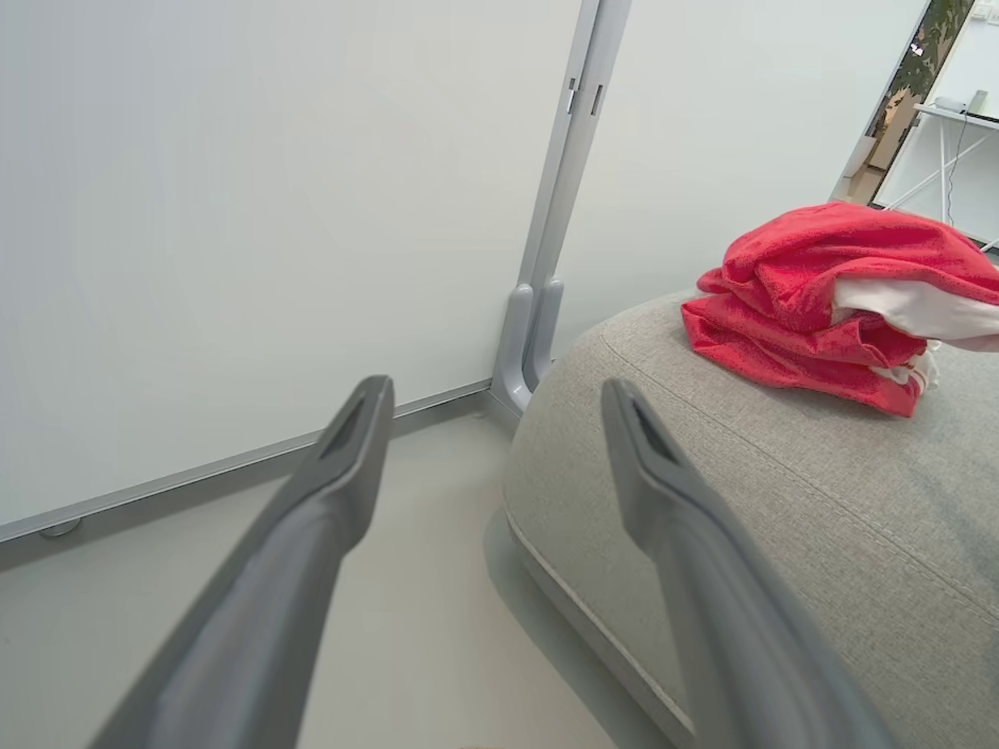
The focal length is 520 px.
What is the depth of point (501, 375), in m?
0.809
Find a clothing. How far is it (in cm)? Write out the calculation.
Location: (851, 283)
Edges: (838, 395), (880, 211)
Size in the image = sqrt((880 - 838)^2 + (395 - 211)^2) = 189 px
True size ≈ 12.3 cm
Depth = focal length * true size / size in the image = 520 * 12.3 / 189 = 33.8 cm
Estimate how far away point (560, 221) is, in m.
0.729
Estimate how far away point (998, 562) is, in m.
0.279
